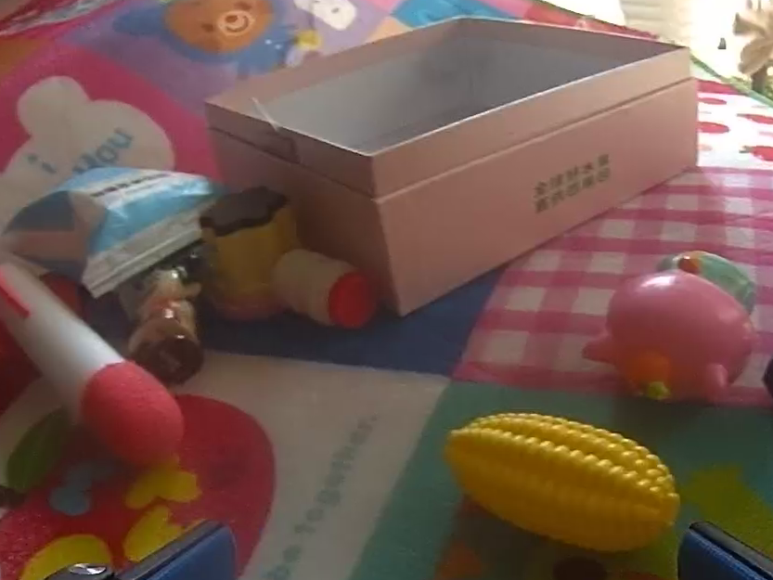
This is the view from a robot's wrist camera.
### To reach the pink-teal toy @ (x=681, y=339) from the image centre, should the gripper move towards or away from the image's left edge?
away from

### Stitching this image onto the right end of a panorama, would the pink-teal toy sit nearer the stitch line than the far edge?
no

